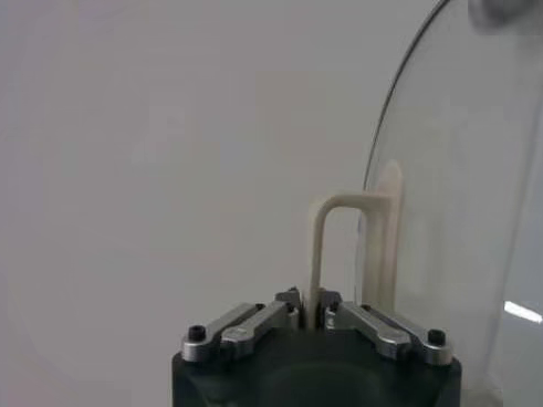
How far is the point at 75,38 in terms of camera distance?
63.6 centimetres

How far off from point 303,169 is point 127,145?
30.7 cm

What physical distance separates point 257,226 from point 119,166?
262mm

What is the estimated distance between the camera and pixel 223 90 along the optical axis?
611 mm

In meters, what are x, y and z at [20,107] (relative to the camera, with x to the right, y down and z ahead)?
(-0.441, -0.168, 0.663)

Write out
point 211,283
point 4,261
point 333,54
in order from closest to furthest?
point 333,54 → point 211,283 → point 4,261

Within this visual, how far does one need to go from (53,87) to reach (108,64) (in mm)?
109

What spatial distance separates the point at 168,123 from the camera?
0.629 m

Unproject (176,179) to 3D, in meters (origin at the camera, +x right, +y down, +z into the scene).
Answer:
(-0.162, -0.041, 0.636)

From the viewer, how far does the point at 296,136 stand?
60.1cm

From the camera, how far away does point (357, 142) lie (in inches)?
23.13

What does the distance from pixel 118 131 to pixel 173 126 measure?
9.8 centimetres

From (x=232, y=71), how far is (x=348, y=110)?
202mm

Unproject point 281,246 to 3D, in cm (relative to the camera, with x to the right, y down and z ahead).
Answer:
(1.8, 7.2, 62.0)

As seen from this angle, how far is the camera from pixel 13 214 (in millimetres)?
684

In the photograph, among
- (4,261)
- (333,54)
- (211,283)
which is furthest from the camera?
(4,261)

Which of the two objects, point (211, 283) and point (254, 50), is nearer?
point (254, 50)

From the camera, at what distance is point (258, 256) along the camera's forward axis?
0.628 m

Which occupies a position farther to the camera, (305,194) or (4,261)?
(4,261)

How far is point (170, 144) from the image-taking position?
63.1 cm

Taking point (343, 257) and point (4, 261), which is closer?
point (343, 257)

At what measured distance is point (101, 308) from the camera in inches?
26.67

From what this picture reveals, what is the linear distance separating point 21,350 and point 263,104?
645 millimetres
